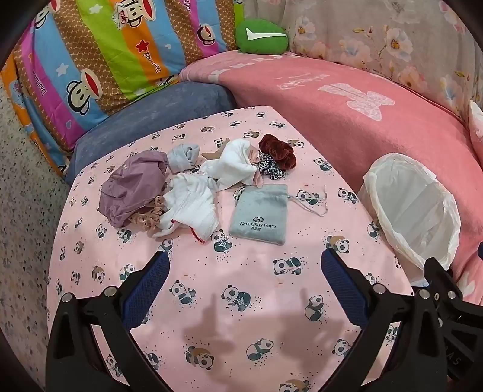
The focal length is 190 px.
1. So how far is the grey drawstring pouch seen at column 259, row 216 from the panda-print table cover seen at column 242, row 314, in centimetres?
13.2
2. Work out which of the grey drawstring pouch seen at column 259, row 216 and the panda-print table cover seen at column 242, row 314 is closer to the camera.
panda-print table cover
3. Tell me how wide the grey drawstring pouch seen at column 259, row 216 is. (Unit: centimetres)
7.3
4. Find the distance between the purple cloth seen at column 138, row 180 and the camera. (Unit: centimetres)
22.5
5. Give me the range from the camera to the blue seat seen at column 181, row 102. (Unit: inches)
25.0
